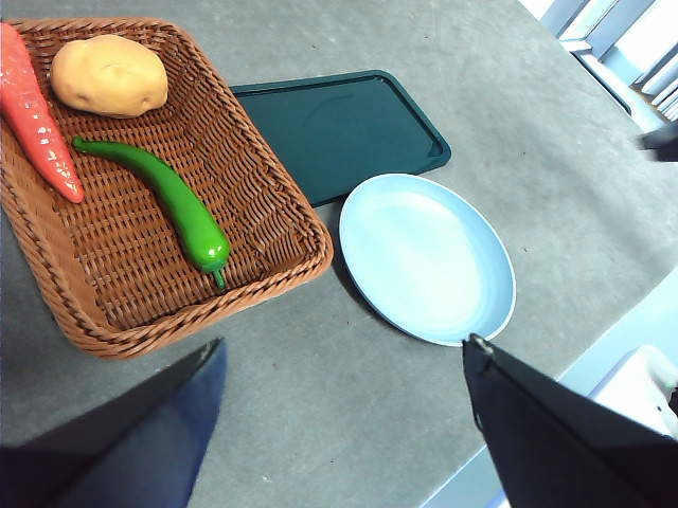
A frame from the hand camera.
farther from viewpoint the pale blue plate at x=426, y=259 vs the green pepper at x=160, y=193: the pale blue plate
direct distance the pale blue plate at x=426, y=259–pixel x=314, y=71: 279 mm
pixel x=314, y=71 camera depth: 596 mm
sensor-to-carrot at x=34, y=118 distance: 354 mm
